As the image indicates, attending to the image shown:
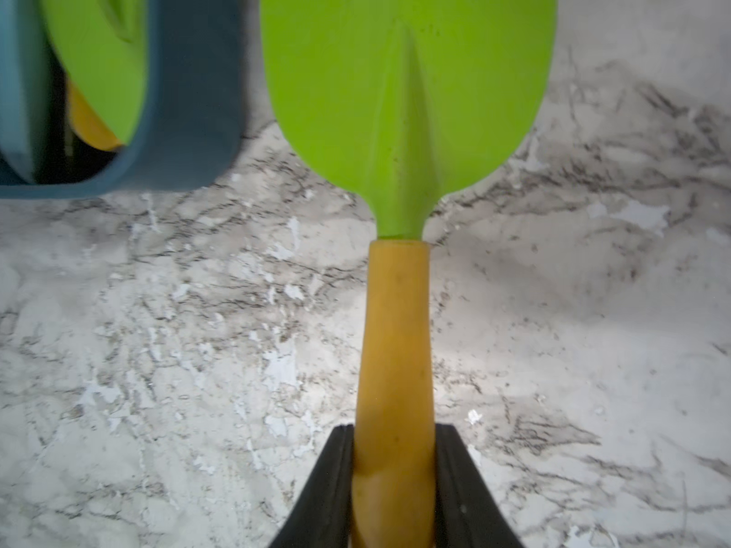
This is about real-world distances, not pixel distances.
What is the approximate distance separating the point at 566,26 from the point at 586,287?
0.11 m

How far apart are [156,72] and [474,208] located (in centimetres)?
14.4

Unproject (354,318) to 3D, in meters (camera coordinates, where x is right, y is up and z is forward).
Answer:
(-0.005, -0.023, 0.177)

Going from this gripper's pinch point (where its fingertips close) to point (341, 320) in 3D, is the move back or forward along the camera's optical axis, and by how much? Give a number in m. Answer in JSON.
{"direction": "forward", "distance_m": 0.084}

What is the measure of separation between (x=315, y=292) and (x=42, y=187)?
12.6 centimetres

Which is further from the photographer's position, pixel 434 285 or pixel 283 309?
pixel 283 309

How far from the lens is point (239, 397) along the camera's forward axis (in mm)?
207

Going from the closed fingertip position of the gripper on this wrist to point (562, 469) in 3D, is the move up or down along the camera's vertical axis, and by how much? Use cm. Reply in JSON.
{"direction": "down", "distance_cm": 4.3}

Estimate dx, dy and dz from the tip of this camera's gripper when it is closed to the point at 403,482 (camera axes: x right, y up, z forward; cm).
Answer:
(0.1, 0.8, -3.0)

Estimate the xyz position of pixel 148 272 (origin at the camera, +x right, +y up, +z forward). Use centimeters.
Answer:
(-14.7, 0.1, 22.0)

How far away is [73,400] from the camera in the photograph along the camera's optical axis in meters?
0.26

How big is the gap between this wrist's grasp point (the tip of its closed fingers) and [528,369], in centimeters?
9.5

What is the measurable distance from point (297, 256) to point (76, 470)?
258mm

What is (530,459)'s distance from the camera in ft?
0.51

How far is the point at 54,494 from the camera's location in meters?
0.27

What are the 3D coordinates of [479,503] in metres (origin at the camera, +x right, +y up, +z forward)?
(0.024, -0.045, 0.063)

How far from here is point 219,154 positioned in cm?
17.0

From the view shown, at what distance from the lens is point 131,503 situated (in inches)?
9.74

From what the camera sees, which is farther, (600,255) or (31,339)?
(31,339)

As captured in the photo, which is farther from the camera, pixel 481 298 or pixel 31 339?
pixel 31 339

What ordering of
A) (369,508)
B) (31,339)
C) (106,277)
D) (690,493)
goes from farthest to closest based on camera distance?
1. (31,339)
2. (106,277)
3. (690,493)
4. (369,508)

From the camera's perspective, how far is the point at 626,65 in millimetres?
127

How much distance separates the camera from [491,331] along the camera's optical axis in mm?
155

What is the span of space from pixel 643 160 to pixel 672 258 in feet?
0.14

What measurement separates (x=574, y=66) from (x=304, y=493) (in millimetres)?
184

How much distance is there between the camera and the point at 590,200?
13.6 cm

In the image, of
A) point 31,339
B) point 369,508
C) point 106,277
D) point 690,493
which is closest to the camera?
point 369,508
